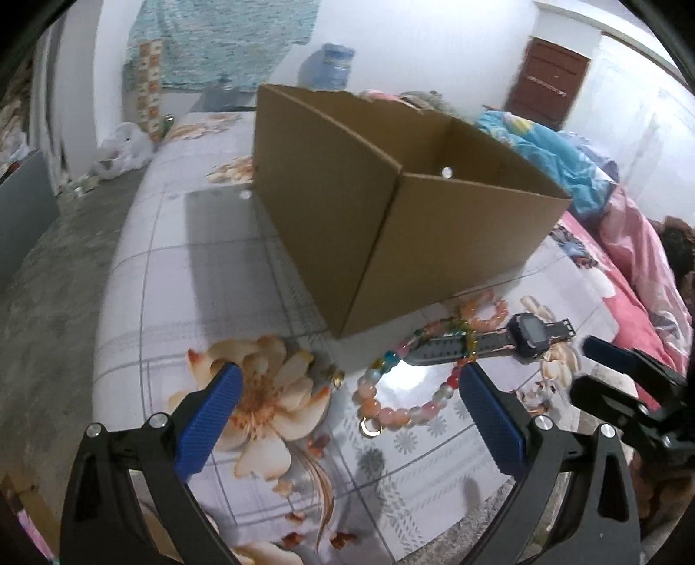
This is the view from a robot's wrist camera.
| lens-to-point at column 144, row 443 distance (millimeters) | 49 |
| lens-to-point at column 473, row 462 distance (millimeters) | 131 |
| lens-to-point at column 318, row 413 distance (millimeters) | 136 |
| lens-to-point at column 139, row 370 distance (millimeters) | 116 |
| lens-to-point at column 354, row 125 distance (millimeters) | 273 |
